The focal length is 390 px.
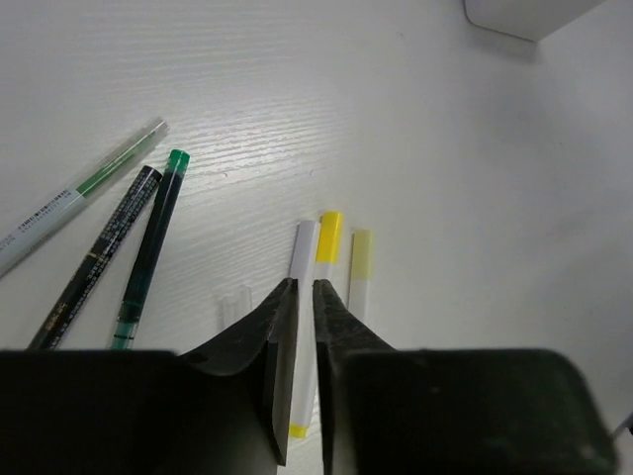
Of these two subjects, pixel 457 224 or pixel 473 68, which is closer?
pixel 457 224

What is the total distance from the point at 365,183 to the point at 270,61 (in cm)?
9.1

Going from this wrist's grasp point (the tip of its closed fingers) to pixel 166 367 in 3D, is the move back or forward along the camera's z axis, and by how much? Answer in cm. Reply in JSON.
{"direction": "back", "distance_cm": 11.6}

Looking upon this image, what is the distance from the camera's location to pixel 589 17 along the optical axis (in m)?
0.38

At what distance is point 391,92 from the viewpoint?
26.2 centimetres

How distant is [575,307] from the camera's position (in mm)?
315

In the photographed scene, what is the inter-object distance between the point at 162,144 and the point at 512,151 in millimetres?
261

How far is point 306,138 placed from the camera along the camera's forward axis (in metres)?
0.23

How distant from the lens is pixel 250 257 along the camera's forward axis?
0.21 metres

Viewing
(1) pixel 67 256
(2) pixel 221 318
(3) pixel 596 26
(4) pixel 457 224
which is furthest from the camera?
(3) pixel 596 26

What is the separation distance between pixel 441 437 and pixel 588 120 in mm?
431

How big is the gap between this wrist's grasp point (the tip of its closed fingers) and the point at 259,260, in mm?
64

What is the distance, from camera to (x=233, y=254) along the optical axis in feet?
0.66

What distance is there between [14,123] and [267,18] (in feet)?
0.47

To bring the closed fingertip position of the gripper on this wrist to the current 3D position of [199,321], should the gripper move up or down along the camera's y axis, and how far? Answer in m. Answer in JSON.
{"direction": "down", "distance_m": 0.022}

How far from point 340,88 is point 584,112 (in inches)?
10.30

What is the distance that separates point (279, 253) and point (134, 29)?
0.14 m

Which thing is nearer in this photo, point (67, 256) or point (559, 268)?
point (67, 256)

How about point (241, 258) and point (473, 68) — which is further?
point (473, 68)

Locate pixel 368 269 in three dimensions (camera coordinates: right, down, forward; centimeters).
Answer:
(2.9, 1.6, 23.2)

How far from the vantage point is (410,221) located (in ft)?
0.83

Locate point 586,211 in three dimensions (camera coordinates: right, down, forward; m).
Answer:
(0.236, -0.028, 0.339)

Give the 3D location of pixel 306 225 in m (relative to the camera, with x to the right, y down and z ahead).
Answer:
(-0.007, -0.010, 0.220)

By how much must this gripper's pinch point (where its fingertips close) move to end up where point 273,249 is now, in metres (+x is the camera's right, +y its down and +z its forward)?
(-0.019, -0.013, 0.062)

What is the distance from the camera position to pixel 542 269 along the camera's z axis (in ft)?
1.00

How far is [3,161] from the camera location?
6.48 inches

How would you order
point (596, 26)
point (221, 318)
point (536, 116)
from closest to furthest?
point (221, 318) < point (536, 116) < point (596, 26)
